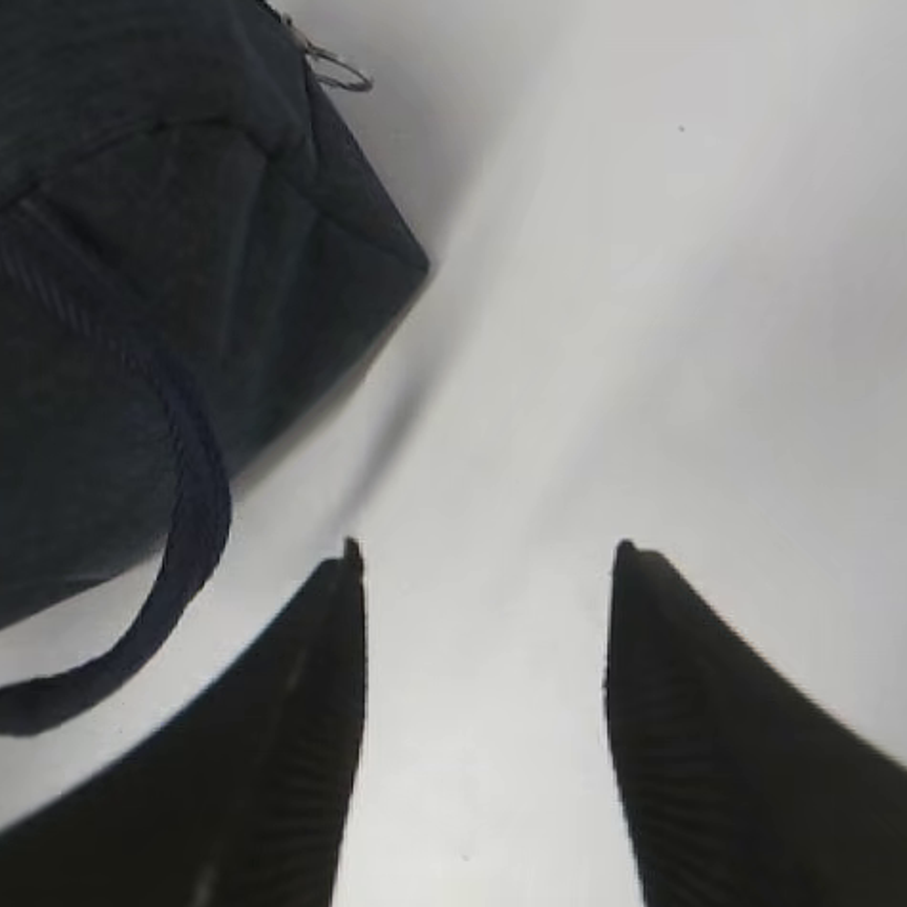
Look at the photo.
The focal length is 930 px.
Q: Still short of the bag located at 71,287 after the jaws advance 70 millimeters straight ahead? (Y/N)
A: Y
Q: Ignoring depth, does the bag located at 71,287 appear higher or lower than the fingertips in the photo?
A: higher
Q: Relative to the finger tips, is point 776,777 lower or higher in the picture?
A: lower
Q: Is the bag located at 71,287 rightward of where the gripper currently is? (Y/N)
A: N
